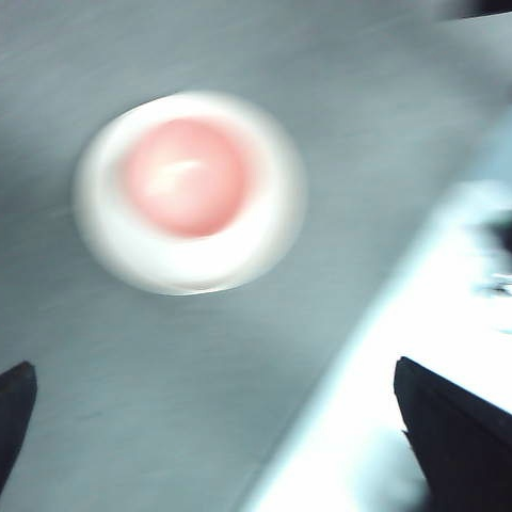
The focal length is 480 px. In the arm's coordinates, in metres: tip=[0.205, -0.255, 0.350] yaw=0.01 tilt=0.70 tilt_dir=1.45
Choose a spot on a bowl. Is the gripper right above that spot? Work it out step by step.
Bowl: at (186, 176)
Going straight down, the gripper lands at: (179, 411)
Gap right in the picture ≈ 0.000 m
Gap up in the picture ≈ 0.222 m
Picture right, in the arm's axes = (cos(yaw), sin(yaw)) = (cos(0.01), sin(0.01)) = (1.000, 0.010)
Picture up, in the arm's axes = (-sin(yaw), cos(yaw)) = (-0.010, 1.000)
Move = gap right × picture right + gap up × picture up = 0.000 × (1.000, 0.010) + 0.222 × (-0.010, 1.000) = (-0.002, 0.222) m
New position = tip + move = (0.205, -0.255) + (-0.002, 0.222) = (0.203, -0.033) m
Length of the move = √((-0.002)² + 0.222²) = 0.222 m
Lined up (within 0.02 m)? 0.222 ≥ 0.02, so no
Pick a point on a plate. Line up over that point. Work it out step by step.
Plate: at (262, 228)
Going straight down, the gripper lands at: (179, 411)
Gap right in the picture ≈ 0.077 m
Gap up in the picture ≈ 0.170 m
Picture right, in the arm's axes = (cos(yaw), sin(yaw)) = (cos(0.01), sin(0.01)) = (1.000, 0.010)
Picture up, in the arm's axes = (-sin(yaw), cos(yaw)) = (-0.010, 1.000)
Move = gap right × picture right + gap up × picture up = 0.077 × (1.000, 0.010) + 0.170 × (-0.010, 1.000) = (0.075, 0.171) m
New position = tip + move = (0.205, -0.255) + (0.075, 0.171) = (0.280, -0.084) m
Length of the move = √(0.075² + 0.171²) = 0.187 m
Already lined up (within 0.02 m)? 0.187 ≥ 0.02, so no
